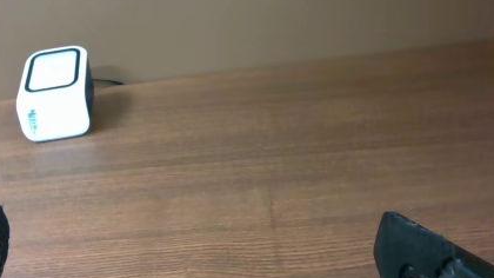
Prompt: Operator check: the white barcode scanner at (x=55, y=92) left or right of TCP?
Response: Left

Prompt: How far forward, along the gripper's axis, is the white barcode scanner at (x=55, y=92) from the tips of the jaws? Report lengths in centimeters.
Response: 36.9 centimetres

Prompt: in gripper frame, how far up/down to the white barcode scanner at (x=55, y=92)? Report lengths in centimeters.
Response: 13.5 centimetres down

